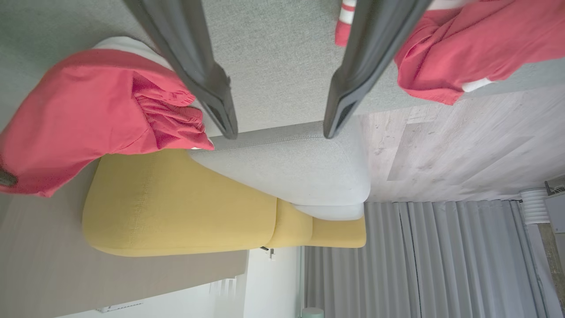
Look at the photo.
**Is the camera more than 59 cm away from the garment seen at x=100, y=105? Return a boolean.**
false

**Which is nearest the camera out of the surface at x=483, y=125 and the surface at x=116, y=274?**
surface at x=116, y=274

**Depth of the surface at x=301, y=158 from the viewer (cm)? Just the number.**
64.9

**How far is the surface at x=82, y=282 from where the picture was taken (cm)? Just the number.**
73.2

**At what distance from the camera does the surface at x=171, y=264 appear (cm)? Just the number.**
109.9

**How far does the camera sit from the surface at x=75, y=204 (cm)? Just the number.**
73.4

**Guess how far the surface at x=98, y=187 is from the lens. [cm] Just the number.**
73.2

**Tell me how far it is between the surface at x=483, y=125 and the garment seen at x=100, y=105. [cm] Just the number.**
150.9

